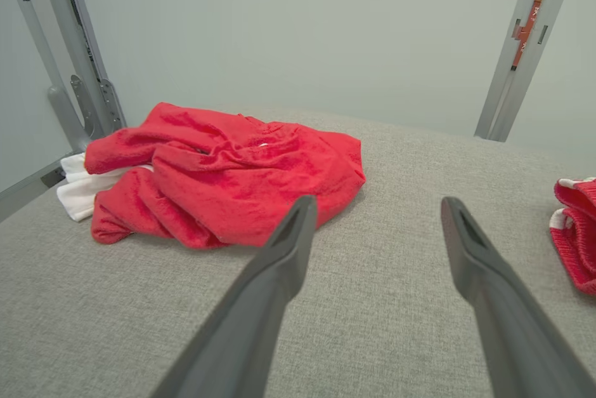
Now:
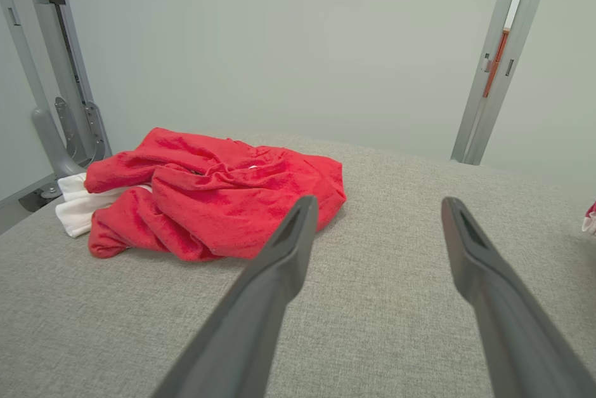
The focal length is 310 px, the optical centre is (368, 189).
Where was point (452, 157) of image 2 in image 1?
[476, 131]
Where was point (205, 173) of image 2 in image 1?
[210, 152]
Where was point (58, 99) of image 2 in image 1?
[73, 78]
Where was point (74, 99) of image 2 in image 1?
[89, 77]
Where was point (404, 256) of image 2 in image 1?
[430, 244]
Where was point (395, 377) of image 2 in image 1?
[423, 384]
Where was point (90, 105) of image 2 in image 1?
[105, 82]
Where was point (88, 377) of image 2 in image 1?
[87, 376]
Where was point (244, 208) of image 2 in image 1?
[253, 191]
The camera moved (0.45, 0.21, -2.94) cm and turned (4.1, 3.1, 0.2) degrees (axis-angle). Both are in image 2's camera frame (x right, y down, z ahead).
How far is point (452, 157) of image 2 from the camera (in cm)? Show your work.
Same point in image 1: (476, 131)
Lens distortion: small
Corrected for the turn = (476, 131) rotated by (-4.1, -3.1, -0.2) degrees = (456, 154)
Parallax in x = 456 - 452 = 4 px, too small to triangulate
Depth by eye: about 80.2 cm
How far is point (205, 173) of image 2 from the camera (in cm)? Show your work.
Same point in image 1: (210, 152)
Lens distortion: small
Corrected for the turn = (210, 152) rotated by (-4.1, -3.1, -0.2) degrees = (189, 174)
Parallax in x = 189 - 205 = -16 px
Pixels from centre = 189 - 368 = -179 px
Depth = (focal length * move right - pixels from centre * move ahead) / parallax = (310 * 0.45 - (-179) * (-2.94)) / (-16) = (139.5 - 526.26) / (-16) = -386.76 / (-16) = 24.2 cm
